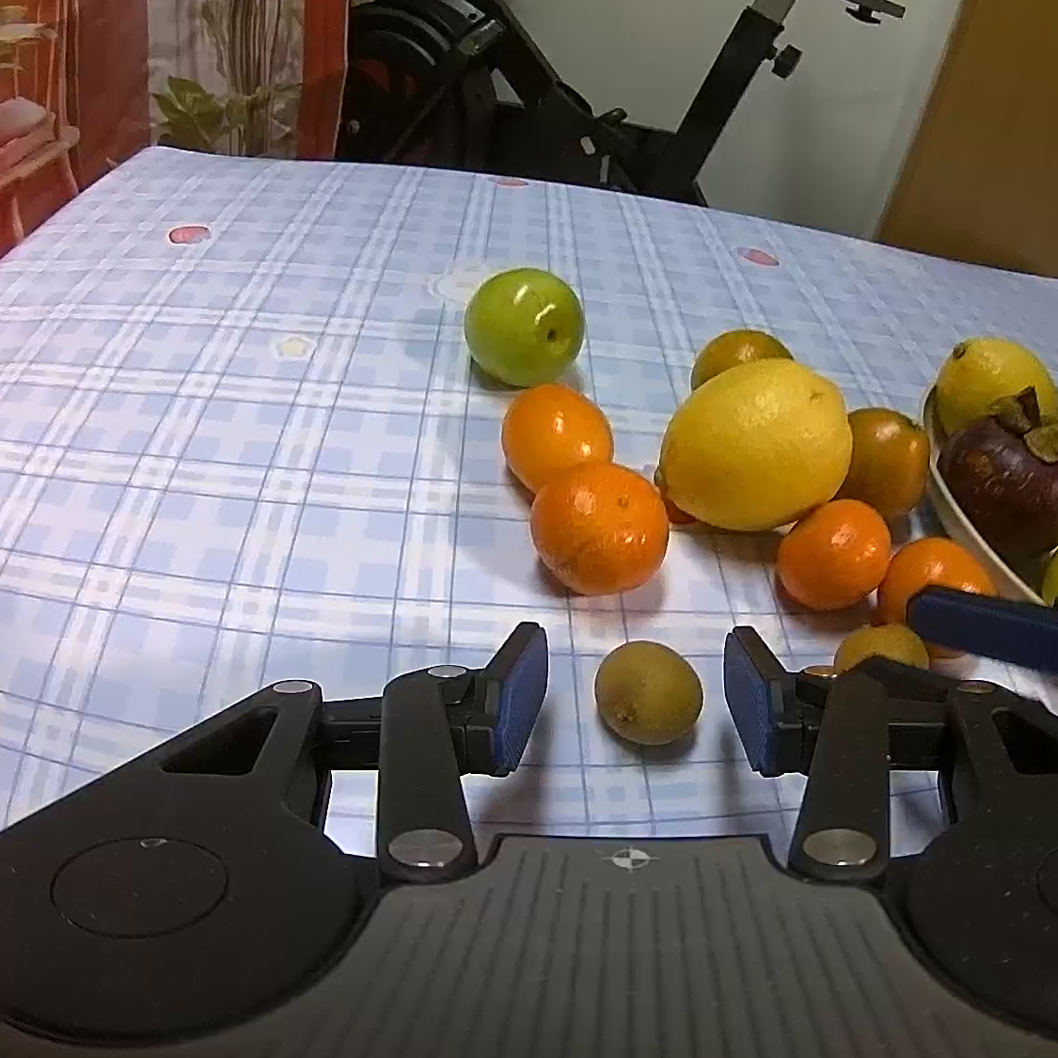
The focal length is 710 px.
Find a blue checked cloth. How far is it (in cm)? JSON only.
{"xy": [175, 450], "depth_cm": 21.5}
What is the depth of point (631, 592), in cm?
21.8
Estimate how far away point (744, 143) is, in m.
1.254
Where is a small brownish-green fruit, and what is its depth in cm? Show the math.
Location: (648, 692)
Endpoints: (594, 695), (703, 695)
Apparent span = 703 - 594 = 109 px
Actual span ~ 2.8 cm
Distance = focal length * actual span / apparent span = 710 * 2.8 / 109 = 18.2 cm
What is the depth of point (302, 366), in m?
0.265
